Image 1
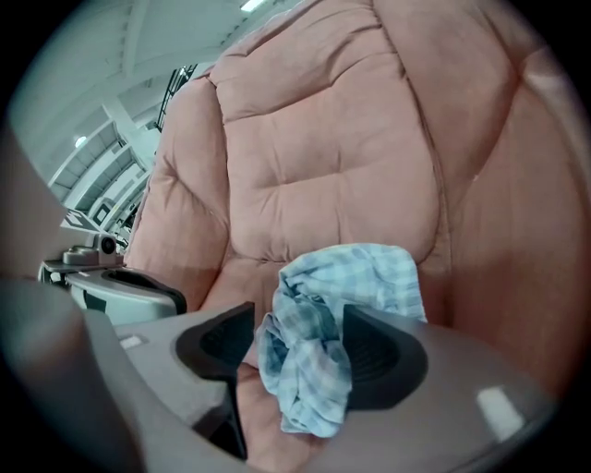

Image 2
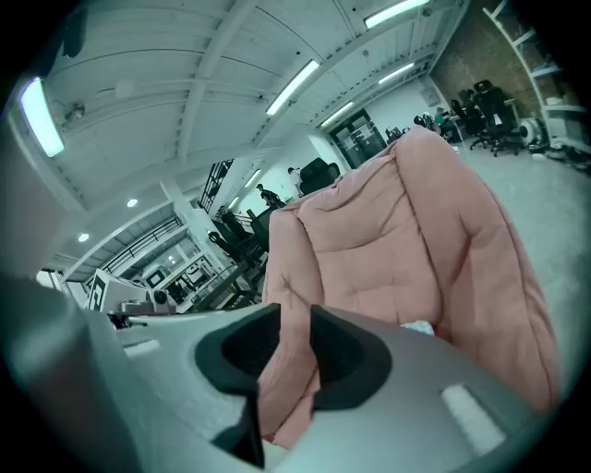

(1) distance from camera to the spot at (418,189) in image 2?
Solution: Roughly 269 millimeters.
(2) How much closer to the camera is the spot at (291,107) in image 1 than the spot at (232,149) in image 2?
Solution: 2747 millimeters.
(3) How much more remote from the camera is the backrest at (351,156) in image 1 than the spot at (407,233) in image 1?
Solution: Roughly 30 millimeters.
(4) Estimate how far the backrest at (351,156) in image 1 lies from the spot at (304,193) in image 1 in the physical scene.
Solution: Roughly 89 millimeters.
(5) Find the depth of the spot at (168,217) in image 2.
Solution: Roughly 1812 millimeters.
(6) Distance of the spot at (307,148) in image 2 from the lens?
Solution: Roughly 3636 millimeters.
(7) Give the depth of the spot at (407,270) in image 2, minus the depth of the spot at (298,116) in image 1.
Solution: 124 millimeters.
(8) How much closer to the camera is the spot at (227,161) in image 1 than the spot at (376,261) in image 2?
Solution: 120 millimeters.
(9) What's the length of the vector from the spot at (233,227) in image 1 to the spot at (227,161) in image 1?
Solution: Roughly 143 millimeters.
